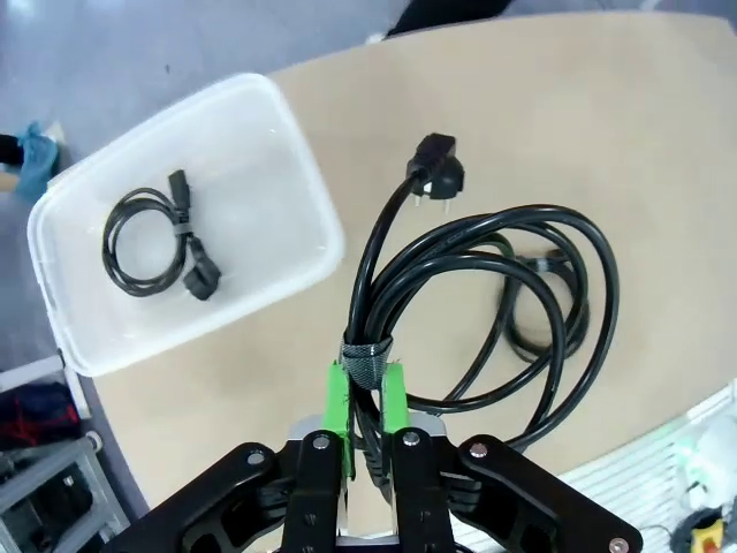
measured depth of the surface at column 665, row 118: 0.452 m.
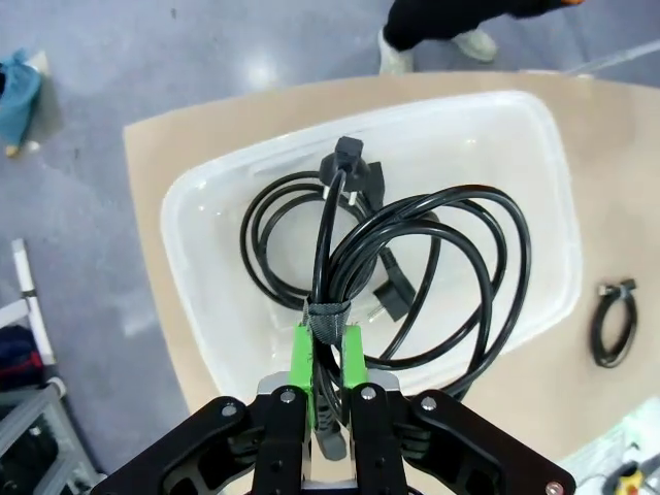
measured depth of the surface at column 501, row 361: 0.427 m.
